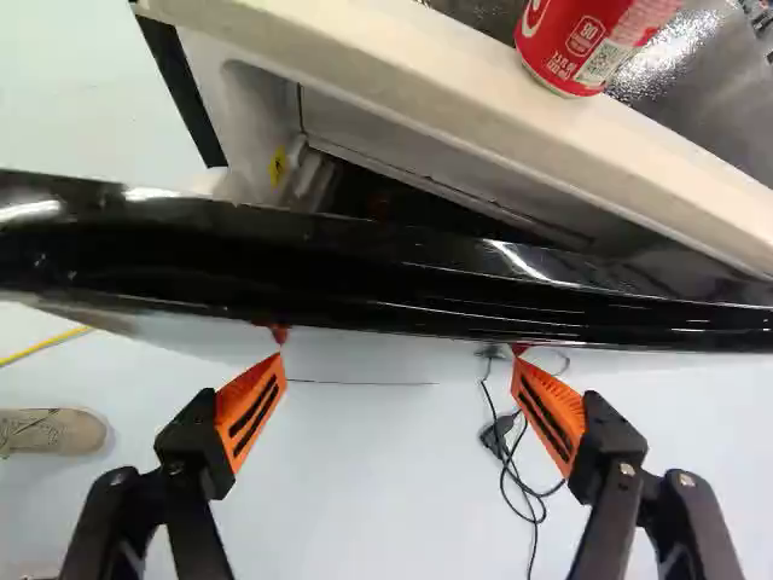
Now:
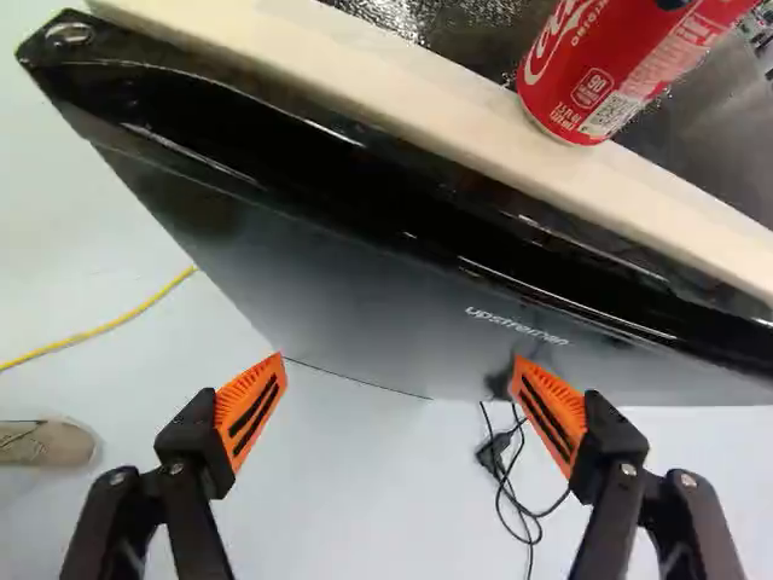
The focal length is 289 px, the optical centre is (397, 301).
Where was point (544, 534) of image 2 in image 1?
[548, 513]
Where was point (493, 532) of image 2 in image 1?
[497, 513]
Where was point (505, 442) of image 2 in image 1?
[508, 425]
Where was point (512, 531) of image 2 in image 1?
[517, 510]
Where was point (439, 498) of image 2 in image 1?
[444, 480]
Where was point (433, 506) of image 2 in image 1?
[438, 488]
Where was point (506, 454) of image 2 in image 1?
[510, 436]
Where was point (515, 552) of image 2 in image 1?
[519, 533]
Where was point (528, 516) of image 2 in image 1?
[532, 496]
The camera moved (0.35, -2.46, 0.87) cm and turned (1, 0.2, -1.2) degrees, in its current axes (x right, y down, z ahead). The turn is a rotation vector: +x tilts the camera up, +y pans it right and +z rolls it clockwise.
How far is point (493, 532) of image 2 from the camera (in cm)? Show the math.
Same point in image 1: (497, 513)
Lens distortion: small
With the camera's turn undone = (497, 513) rotated by (-1, -0.2, 1.2) degrees = (493, 523)
Shift in y = 523 - 532 = -9 px, too small to triangulate
Depth ~ 83.7 cm
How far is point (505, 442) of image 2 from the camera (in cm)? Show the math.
Same point in image 1: (508, 425)
Lens distortion: small
With the camera's turn undone = (508, 425) rotated by (-1, -0.2, 1.2) degrees = (505, 433)
Shift in y = 433 - 442 = -9 px, too small to triangulate
Depth ~ 90.5 cm
